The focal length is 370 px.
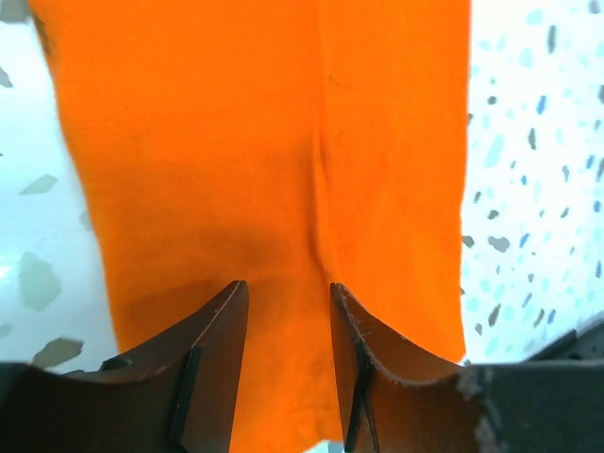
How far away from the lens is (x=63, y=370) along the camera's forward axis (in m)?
0.143

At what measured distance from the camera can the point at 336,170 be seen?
185 millimetres

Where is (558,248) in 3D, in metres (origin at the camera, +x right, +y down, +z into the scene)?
(0.224, 0.017, 0.326)

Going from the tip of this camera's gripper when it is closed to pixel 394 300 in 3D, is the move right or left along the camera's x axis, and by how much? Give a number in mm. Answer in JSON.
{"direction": "right", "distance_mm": 61}

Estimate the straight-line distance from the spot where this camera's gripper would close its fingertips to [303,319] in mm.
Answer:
49

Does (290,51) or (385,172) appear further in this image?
(385,172)

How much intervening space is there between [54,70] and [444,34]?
0.195 meters

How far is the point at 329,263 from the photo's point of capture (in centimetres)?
19.2

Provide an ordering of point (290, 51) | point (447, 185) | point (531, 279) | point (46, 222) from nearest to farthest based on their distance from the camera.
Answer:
point (46, 222)
point (290, 51)
point (447, 185)
point (531, 279)

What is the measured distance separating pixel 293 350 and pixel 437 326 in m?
0.109

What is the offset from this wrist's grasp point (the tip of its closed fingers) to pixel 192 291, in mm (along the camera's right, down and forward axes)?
(-42, 2, 11)

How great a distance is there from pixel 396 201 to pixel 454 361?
0.426ft

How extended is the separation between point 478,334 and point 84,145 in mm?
287

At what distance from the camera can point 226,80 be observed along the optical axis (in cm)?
14.8

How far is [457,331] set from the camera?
257 millimetres

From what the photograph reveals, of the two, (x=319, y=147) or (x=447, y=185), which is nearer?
(x=319, y=147)

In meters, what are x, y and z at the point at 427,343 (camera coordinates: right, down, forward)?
(0.080, 0.076, 0.245)

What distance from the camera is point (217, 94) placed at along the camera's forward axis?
148mm

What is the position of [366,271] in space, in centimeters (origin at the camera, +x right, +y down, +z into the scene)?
(3.3, 2.4, 20.9)

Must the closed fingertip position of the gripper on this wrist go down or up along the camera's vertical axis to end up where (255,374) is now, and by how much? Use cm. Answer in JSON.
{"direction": "down", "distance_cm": 4.8}

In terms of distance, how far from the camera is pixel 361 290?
0.690 feet

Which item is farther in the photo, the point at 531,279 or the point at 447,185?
the point at 531,279

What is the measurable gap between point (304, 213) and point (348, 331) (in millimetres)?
93

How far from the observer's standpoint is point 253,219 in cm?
16.8

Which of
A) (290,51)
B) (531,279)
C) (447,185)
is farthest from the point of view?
(531,279)

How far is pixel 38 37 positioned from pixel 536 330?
399 millimetres

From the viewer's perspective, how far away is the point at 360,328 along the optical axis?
3.74 inches
